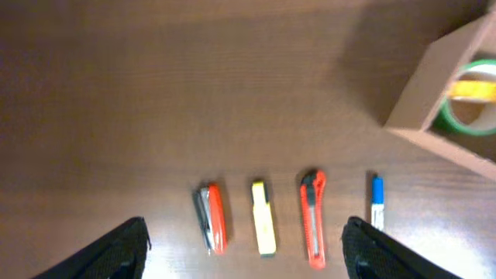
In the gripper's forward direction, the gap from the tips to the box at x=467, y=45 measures 8 inches.
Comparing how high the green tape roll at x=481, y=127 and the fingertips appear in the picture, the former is higher.
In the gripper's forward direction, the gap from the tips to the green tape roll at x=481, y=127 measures 9 inches.
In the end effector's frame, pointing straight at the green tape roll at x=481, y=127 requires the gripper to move down.
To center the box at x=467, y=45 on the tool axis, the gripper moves 9 inches right and 2 inches up.
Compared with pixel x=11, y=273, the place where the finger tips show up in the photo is higher.
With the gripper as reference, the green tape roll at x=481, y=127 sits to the right.
